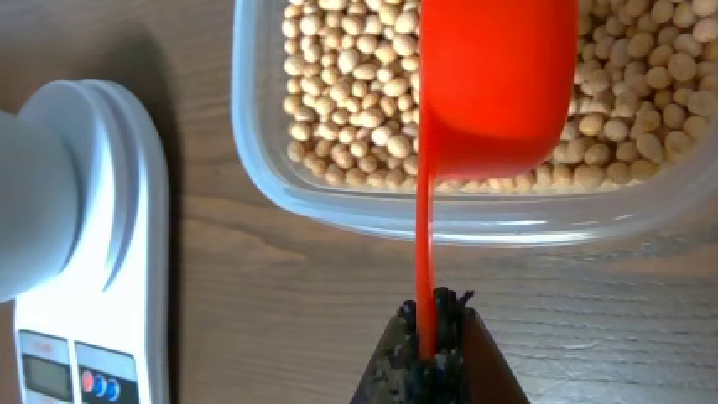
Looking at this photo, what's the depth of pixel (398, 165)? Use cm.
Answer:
Approx. 17.7 centimetres.
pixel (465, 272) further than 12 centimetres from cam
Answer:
Yes.
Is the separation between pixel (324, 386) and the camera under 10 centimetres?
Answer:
No.
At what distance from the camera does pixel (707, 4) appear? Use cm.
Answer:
Approx. 12.4 centimetres.
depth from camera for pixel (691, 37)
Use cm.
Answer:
Approx. 12.8 centimetres.
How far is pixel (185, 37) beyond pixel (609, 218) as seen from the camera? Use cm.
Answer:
Approx. 21.8 centimetres.
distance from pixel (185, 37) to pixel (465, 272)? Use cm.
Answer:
Approx. 22.9 centimetres.
